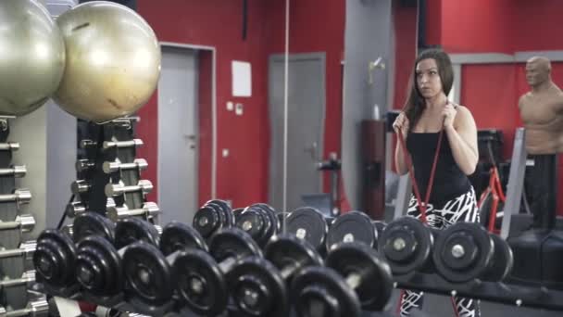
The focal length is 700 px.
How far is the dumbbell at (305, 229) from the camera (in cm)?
217.8
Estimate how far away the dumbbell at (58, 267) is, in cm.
191.9
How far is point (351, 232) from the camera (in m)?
2.090
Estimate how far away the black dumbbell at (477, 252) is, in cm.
185.5
